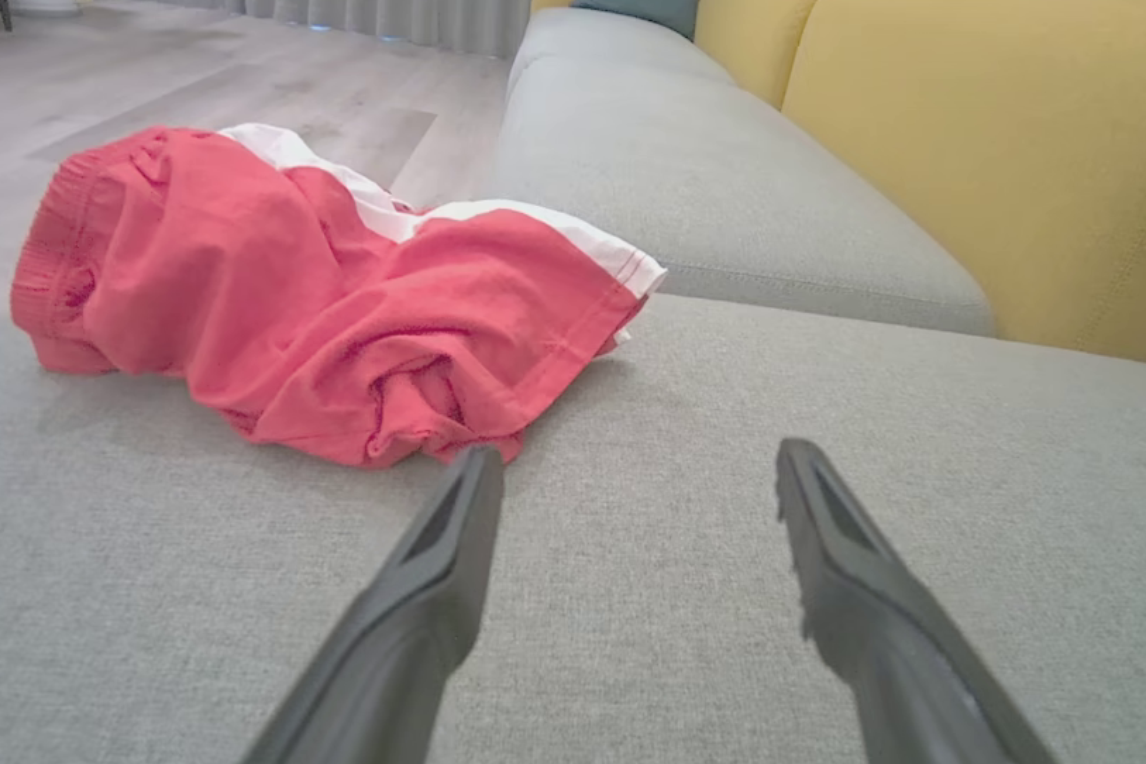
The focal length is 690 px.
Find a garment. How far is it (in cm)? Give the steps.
Position in the image: (296, 289)
Edge pixels: (35, 215), (576, 378)
Apparent size = √((576 - 35)² + (378 - 215)²) = 565 px
Real size ≈ 23.1 cm
Depth = focal length × real size / apparent size = 690 × 23.1 / 565 = 28.2 cm
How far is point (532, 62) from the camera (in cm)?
151.3
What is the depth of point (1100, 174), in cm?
67.4
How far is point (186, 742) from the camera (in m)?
0.185
